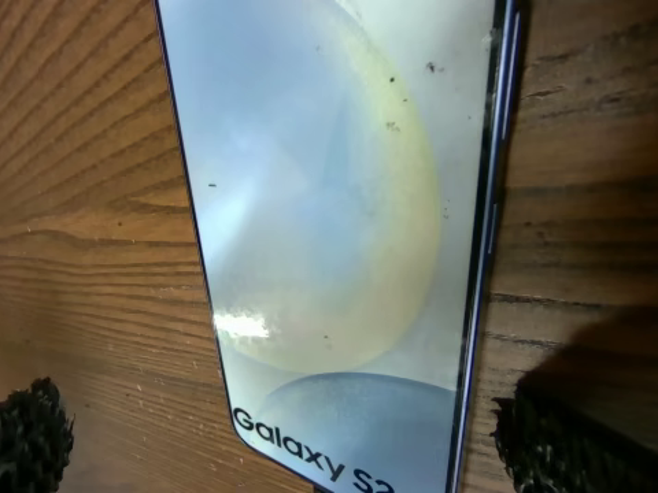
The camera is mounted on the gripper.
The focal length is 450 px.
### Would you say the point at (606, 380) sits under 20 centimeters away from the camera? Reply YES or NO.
YES

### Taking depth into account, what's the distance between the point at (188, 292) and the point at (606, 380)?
approximately 11.8 centimeters

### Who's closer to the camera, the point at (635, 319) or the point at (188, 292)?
the point at (635, 319)

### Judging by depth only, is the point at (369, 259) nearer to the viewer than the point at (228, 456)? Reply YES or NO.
YES

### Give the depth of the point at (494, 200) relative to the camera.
approximately 8.3 centimeters

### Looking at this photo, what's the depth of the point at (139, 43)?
approximately 11.6 centimeters

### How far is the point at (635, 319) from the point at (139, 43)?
approximately 13.0 centimeters

